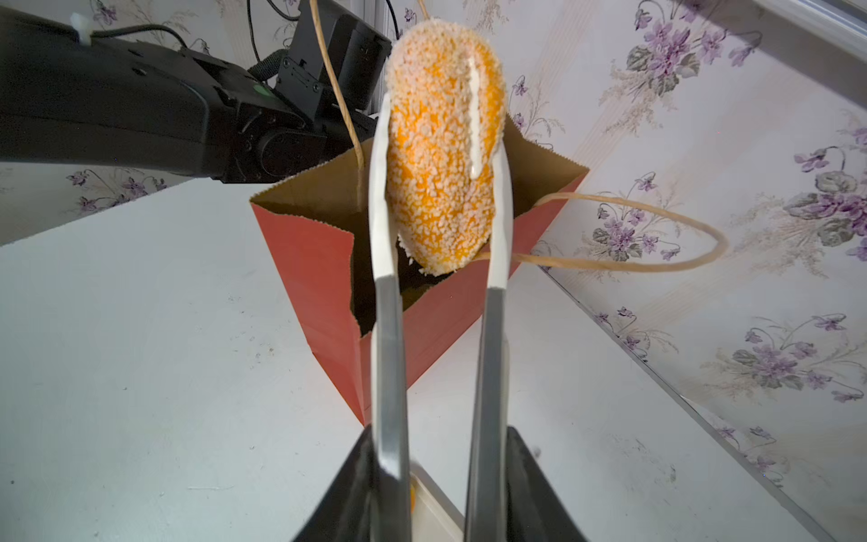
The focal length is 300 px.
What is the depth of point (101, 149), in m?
0.147
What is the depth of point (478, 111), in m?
0.116
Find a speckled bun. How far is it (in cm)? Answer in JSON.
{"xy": [440, 204], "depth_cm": 12.1}
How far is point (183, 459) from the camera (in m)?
0.305
